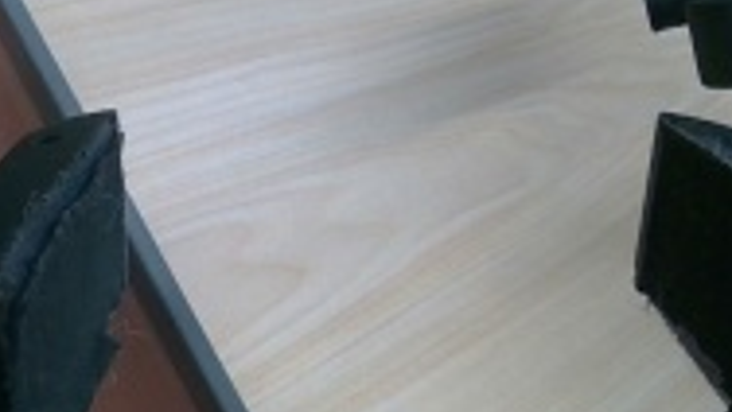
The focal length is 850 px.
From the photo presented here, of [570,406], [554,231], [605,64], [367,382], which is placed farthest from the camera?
[605,64]

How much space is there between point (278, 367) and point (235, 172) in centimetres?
6.8

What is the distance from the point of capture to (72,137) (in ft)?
0.29

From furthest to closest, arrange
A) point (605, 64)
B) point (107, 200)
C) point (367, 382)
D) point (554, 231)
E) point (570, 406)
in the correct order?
point (605, 64)
point (554, 231)
point (570, 406)
point (367, 382)
point (107, 200)

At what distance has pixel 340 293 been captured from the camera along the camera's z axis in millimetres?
289

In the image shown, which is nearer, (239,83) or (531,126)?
(239,83)

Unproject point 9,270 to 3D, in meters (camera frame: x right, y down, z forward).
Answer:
(-0.030, 0.005, 0.069)

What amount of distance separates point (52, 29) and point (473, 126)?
0.17 metres

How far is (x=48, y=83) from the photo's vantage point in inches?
6.80

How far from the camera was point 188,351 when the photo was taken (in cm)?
16.4

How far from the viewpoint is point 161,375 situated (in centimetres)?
17.5

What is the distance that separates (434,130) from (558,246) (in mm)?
67

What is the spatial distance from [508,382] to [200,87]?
0.15 meters

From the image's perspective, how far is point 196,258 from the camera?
0.888 ft

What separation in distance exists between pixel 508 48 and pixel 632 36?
3.32 inches

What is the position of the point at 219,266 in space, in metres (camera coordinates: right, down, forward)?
(-0.047, 0.019, 0.273)

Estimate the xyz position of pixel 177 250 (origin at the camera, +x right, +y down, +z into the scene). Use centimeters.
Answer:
(-6.0, 1.4, 26.8)

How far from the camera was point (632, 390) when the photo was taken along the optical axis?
0.33m

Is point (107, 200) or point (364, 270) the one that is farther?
point (364, 270)

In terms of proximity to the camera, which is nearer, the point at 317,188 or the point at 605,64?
the point at 317,188

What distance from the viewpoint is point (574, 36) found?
0.41 meters

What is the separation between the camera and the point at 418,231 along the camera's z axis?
315mm

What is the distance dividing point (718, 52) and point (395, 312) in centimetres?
13.6
